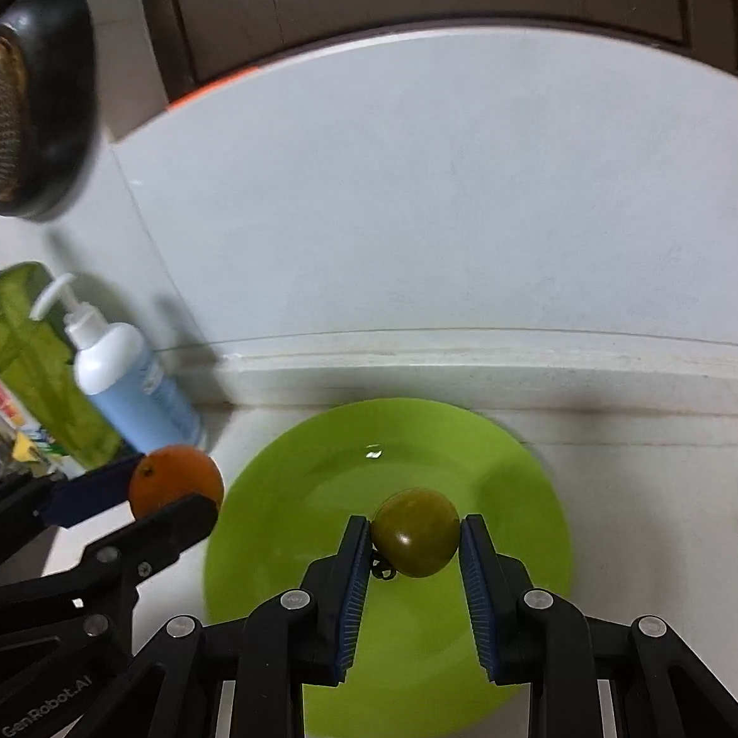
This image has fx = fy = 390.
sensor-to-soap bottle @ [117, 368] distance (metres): 0.199
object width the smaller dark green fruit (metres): 0.027
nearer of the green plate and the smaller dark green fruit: smaller dark green fruit
